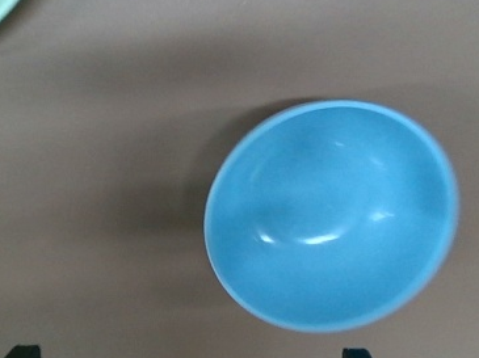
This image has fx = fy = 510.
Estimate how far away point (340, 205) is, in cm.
31.0
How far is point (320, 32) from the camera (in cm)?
28.5
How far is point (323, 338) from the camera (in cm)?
35.7
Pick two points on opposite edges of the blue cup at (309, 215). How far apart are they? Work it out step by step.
Real size ~ 13.5 cm
Edges: (205, 215), (457, 215)
Size in the image = 457 - 205 = 252 px
